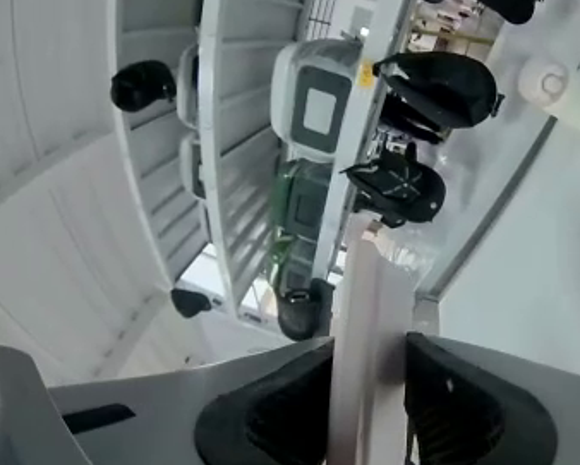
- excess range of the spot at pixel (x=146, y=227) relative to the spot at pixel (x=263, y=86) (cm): 31.3
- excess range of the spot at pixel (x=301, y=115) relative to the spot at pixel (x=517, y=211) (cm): 36.0
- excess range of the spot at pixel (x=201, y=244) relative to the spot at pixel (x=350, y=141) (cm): 121.6
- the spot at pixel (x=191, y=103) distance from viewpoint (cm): 89.2
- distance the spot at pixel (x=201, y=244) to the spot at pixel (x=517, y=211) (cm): 178.6
